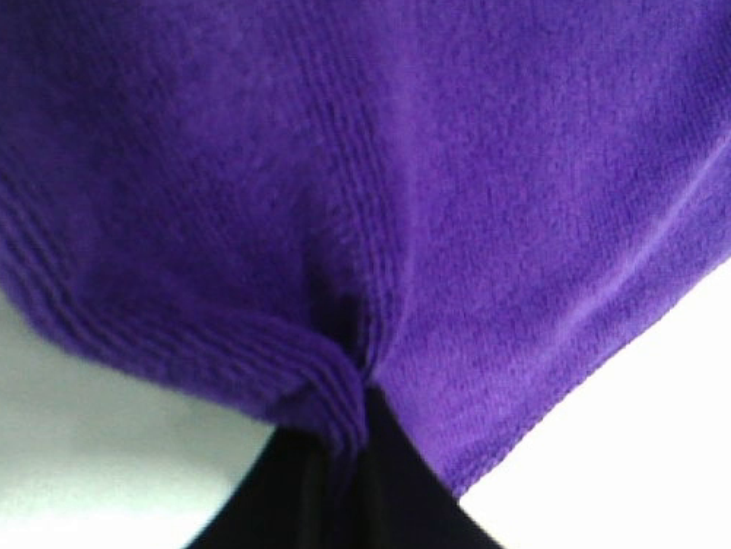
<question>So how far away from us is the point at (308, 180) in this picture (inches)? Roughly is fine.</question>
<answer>It's 4 in away.</answer>
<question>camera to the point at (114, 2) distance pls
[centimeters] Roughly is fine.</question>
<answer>It's about 9 cm away.</answer>
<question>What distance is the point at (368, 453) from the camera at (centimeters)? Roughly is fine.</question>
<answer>The camera is 10 cm from the point at (368, 453).</answer>
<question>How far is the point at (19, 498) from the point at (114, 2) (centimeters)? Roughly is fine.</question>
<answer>Around 7 cm, point to point.</answer>
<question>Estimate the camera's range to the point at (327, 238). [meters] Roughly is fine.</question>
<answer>0.11 m, roughly.</answer>
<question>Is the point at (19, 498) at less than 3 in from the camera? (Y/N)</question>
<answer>N</answer>
